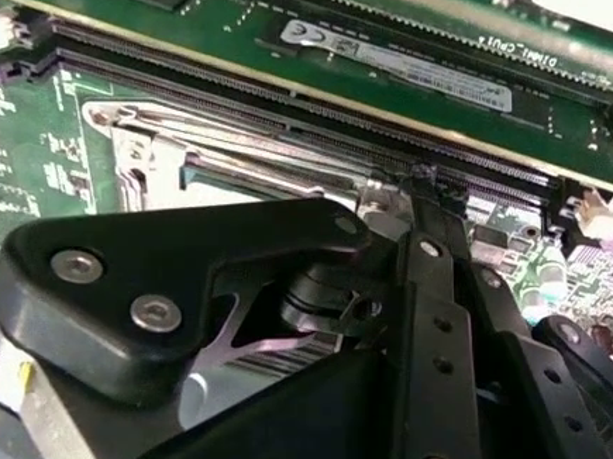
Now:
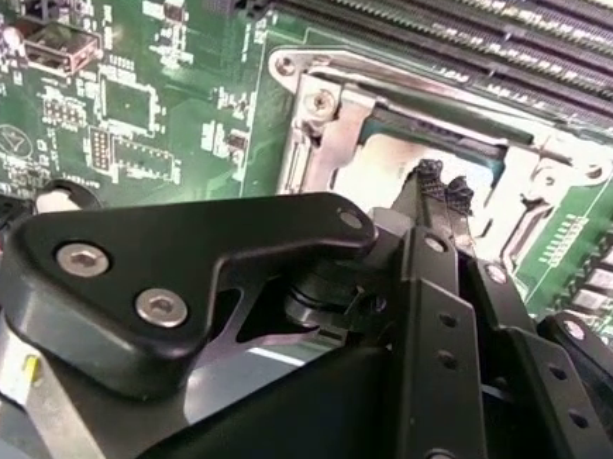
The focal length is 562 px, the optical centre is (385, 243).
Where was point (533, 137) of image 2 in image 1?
[352, 183]
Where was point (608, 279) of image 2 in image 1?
hidden
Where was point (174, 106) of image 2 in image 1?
[12, 148]
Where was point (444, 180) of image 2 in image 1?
hidden
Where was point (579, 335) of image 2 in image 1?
on the gripper
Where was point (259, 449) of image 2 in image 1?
on the gripper
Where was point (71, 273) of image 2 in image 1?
on the gripper
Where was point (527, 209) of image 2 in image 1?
hidden
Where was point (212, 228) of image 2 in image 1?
on the gripper
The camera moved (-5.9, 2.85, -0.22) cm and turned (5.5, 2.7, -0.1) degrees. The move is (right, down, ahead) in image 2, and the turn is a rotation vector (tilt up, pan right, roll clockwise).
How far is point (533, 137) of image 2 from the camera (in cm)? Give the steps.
Same point in image 1: (352, 183)
Lens distortion: small
With the camera's turn undone = (352, 183) rotated by (-5.5, -2.7, 0.1) degrees = (326, 237)
Parallax in x = 326 - 533 = -207 px
Pixels from centre = 326 - 385 = -59 px
Depth = (focal length * move right - pixels from centre * move ahead) / parallax = (562 * (-5.9) - (-59) * (-0.22)) / (-207) = (-3315.8 - 12.98) / (-207) = -3328.78 / (-207) = 16.1 cm
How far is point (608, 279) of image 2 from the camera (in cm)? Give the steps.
Same point in image 1: hidden, so can't triangulate
Depth by eye: about 18.3 cm
